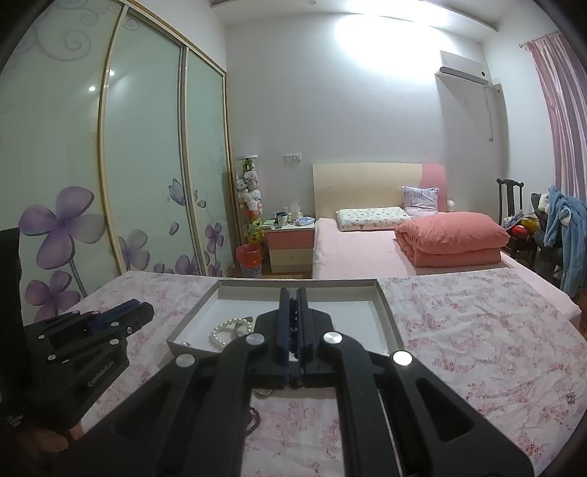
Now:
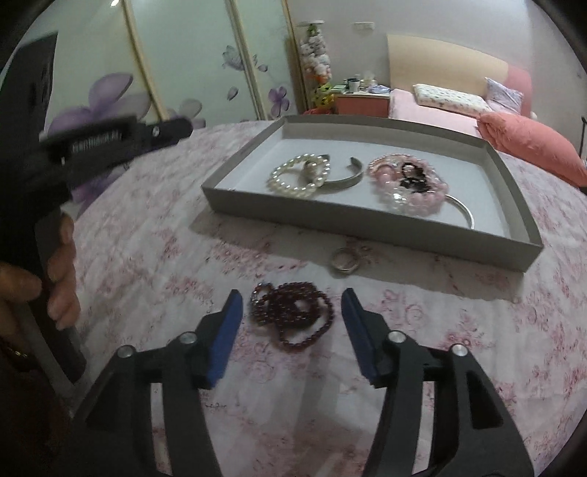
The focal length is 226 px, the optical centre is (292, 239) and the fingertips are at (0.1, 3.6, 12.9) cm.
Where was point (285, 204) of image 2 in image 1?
[222, 358]
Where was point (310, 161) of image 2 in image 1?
[239, 323]
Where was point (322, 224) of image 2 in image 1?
[248, 368]
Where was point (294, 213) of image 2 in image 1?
[229, 363]
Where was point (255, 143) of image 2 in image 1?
[199, 305]
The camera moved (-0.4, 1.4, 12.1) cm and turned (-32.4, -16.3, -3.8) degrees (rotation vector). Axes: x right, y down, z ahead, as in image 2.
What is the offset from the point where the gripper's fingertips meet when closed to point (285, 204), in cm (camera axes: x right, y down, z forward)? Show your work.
In image 1: (222, 358)
Lens distortion: too large to triangulate
Depth by eye ≈ 17.8 cm
Right of the camera = (x − centre x) × depth / focal length = (285 − 292) × 17.8 / 226 = -0.6 cm
Down from the camera = (y − centre y) × depth / focal length = (204 − 239) × 17.8 / 226 = -2.8 cm
From the fingertips = (right, down, depth) − fingertips = (-0.6, -2.8, 17.8) − (0.1, 3.6, 12.9) = (-0.7, -6.4, 4.9) cm
Is that point where the fingertips would close? no
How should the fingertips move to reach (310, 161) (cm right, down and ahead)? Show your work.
In image 1: (239, 323)
Lens distortion: too large to triangulate
Depth by eye ≈ 24.6 cm
Right of the camera ≈ 2.1 cm
Down from the camera ≈ -8.9 cm
From the fingertips = (right, down, depth) − fingertips = (2.1, -8.9, 24.6) − (0.1, 3.6, 12.9) = (2.0, -12.5, 11.7) cm
Is that point where the fingertips would close? no
